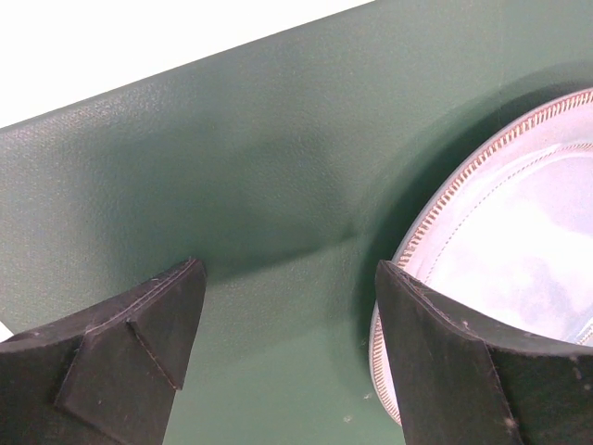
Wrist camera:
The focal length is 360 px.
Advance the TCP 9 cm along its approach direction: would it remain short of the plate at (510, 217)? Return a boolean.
false

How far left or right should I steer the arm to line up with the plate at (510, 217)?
Around 11 cm to the right.

